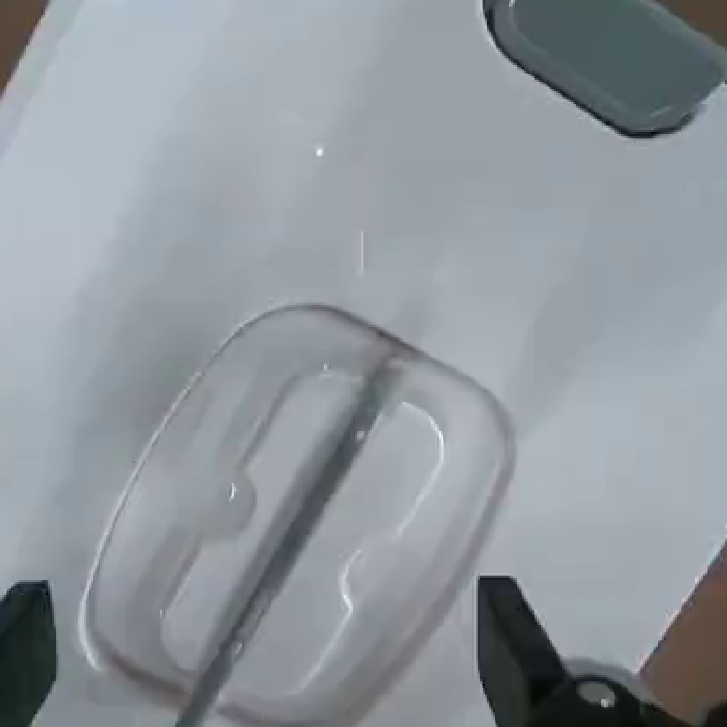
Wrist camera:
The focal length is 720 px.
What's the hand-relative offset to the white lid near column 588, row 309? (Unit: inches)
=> right 3.2 inches, up 2.2 inches, forward 1.7 inches
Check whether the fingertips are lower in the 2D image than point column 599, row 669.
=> no
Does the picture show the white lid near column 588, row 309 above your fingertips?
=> yes
